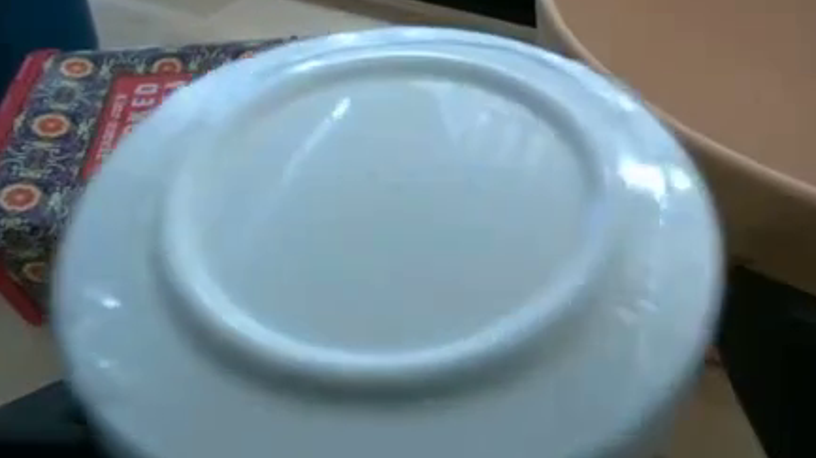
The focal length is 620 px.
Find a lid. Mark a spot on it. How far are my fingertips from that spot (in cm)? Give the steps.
Where the fingertips would meet: pixel (518, 303), depth ≈ 10.9 cm
Lid: pixel (385, 247), depth ≈ 3.9 cm
Ahead = object depth - fingertip depth = 3.9 - 10.9 = -7.0 cm
Right of the fingertips ≈ -1.5 cm
Down from the fingertips ≈ -1.5 cm
Straight-line distance = √(ahead² + right² + down²) = √((-7.0)² + (-1.5)² + (-1.5)²) = 7.3 cm
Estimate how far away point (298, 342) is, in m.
0.03
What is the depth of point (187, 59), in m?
0.17
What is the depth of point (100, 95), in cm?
15.5
